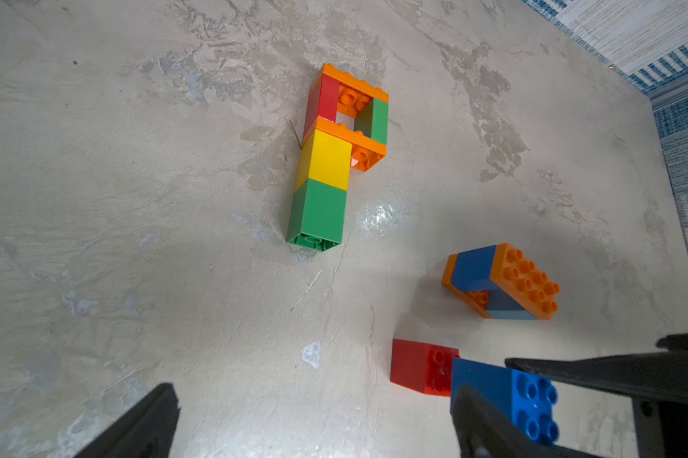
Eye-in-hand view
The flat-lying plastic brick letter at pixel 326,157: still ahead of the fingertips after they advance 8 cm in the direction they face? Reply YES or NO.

YES

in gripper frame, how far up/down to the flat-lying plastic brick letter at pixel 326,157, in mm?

45 mm up

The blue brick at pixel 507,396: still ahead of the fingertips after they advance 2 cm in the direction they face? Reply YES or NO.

YES

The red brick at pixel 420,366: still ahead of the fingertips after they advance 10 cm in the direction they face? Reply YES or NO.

NO

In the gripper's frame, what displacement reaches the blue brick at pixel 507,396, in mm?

102 mm right, then 50 mm down, then 36 mm forward

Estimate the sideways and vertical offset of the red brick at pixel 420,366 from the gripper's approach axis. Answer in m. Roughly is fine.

0.07 m right, then 0.08 m down

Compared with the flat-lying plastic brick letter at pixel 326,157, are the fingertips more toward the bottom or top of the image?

bottom

